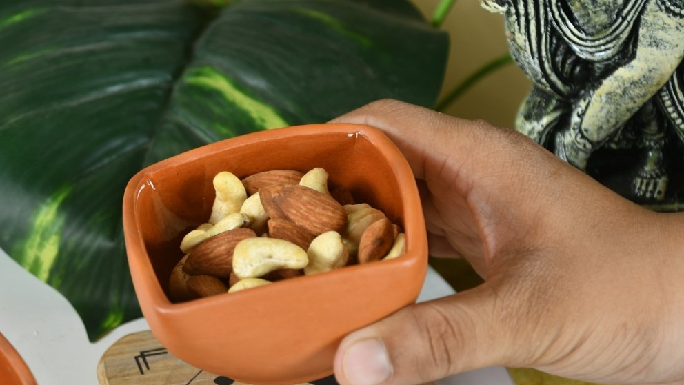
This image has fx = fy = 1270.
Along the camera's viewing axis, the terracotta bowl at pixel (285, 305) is 12.3 inches out.
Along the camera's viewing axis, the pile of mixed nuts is 13.4 inches out.
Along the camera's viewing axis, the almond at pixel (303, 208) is 13.3 inches out.
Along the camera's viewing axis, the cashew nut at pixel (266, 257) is 12.8 inches out.
